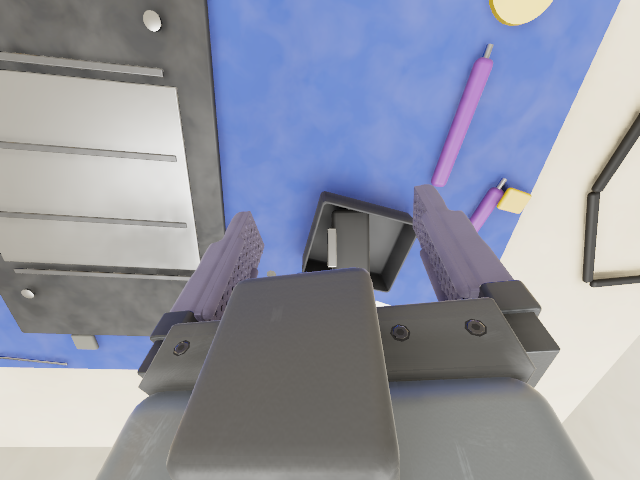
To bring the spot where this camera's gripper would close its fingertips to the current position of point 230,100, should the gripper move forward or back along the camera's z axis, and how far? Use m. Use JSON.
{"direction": "forward", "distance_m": 0.136}

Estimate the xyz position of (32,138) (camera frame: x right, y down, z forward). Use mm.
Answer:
(-323, -114, 292)

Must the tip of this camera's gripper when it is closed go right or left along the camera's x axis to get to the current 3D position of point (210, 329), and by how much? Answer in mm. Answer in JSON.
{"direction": "left", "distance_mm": 40}

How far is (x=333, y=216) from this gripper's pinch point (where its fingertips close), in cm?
18.2

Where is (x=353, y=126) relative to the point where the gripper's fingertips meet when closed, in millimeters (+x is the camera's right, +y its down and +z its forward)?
(33, -123, 154)

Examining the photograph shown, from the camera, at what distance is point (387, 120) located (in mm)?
310

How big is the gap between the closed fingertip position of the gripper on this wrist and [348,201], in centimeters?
17.8

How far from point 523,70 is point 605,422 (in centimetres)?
249.0

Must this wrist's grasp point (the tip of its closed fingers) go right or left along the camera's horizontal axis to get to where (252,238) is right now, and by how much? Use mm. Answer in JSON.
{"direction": "left", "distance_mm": 47}

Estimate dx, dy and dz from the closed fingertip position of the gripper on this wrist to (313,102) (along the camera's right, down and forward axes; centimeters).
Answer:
(-1.5, -14.5, 14.1)

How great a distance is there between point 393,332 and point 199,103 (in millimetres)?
320

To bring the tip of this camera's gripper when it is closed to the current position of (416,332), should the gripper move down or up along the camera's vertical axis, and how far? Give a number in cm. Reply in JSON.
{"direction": "down", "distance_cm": 3.6}

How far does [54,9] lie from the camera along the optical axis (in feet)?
0.809

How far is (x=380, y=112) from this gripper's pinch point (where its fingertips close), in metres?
0.212

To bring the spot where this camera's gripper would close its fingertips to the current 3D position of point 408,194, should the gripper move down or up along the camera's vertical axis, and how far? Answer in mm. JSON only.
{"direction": "up", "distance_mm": 49}

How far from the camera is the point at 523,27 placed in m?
0.275

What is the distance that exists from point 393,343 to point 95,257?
1.463ft

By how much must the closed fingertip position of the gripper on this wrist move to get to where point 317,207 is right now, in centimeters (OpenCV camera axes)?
(-1.1, -3.0, 18.5)

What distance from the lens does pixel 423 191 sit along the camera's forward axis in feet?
0.445

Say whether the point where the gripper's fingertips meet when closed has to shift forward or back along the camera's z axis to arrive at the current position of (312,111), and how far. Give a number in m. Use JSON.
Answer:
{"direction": "forward", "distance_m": 0.145}
